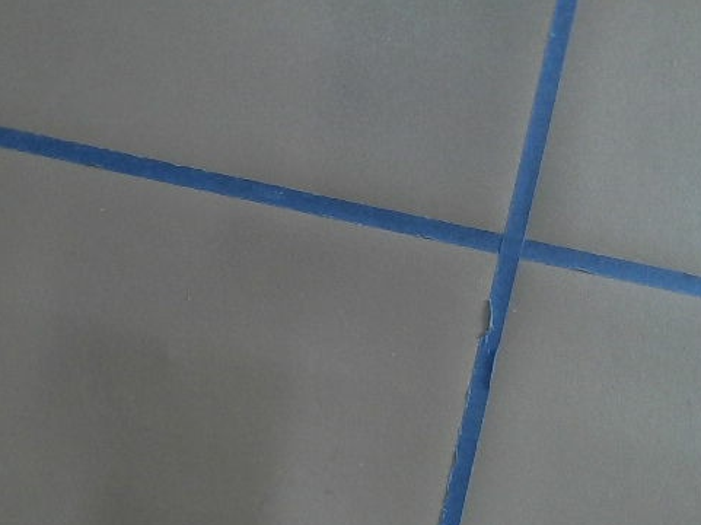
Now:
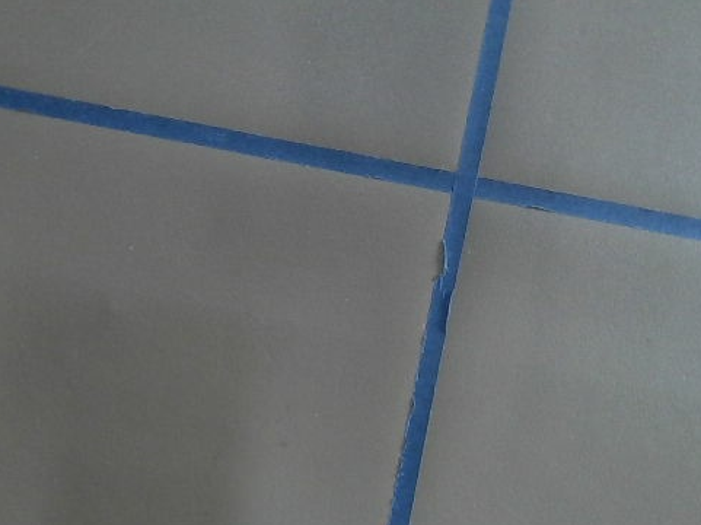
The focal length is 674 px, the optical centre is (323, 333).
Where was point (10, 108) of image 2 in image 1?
[80, 163]
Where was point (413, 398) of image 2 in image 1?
[455, 452]
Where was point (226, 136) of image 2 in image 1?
[283, 194]
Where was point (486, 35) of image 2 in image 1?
[535, 104]
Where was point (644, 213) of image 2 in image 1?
[687, 278]
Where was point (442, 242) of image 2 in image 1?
[488, 301]
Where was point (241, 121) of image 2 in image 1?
[297, 180]
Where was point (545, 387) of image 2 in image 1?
[586, 444]
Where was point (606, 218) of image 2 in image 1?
[650, 281]
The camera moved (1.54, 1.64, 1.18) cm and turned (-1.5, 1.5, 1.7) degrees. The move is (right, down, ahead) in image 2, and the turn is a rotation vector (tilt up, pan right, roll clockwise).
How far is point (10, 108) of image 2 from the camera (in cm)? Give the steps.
Same point in image 1: (80, 163)
Lens distortion: small
Corrected for the turn = (80, 163) rotated by (1.5, -1.5, -1.7) degrees = (53, 150)
Disparity in x = 53 - 10 = 43 px
Pixels from centre = 53 - 323 = -270 px
Depth = (focal length · move right - pixels from centre · move ahead) / disparity = (674 · 1.54 - (-270) · 1.18) / 43 = (1037.96 - (-318.6)) / 43 = 1356.56 / 43 = 31.5 cm
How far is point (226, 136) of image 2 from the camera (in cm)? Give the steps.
Same point in image 1: (283, 194)
Lens distortion: small
Corrected for the turn = (283, 194) rotated by (1.5, -1.5, -1.7) degrees = (261, 177)
Disparity in y = 177 - 136 = 41 px
Pixels from centre = 177 - 333 = -156 px
Depth = (focal length · move down - pixels from centre · move ahead) / disparity = (674 · 1.64 - (-156) · 1.18) / 41 = (1105.36 - (-184.08)) / 41 = 1289.44 / 41 = 31.4 cm
